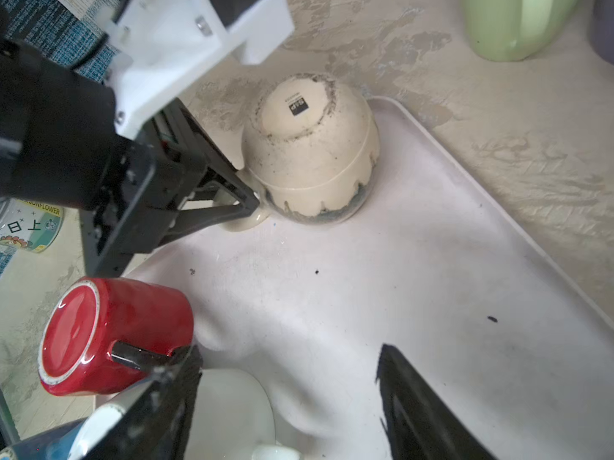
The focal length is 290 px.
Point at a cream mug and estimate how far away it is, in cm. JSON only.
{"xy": [309, 151], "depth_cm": 17.2}
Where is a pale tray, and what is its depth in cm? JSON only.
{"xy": [459, 281], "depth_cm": 18.6}
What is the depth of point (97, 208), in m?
0.134
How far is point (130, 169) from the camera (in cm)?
12.0
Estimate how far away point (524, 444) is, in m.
0.146
